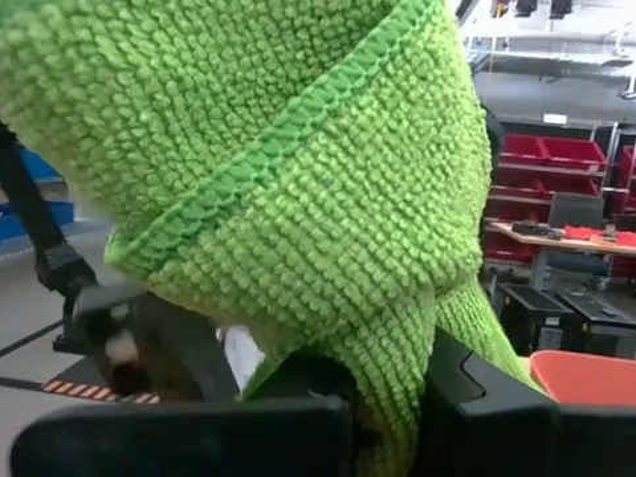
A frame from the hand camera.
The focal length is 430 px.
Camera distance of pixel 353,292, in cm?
About 6.7 cm
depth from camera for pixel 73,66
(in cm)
About 6.3 cm
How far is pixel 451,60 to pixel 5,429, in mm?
About 2109 mm
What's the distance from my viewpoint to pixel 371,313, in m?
About 0.069 m
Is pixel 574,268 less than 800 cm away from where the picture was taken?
Yes
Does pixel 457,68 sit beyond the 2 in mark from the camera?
Yes
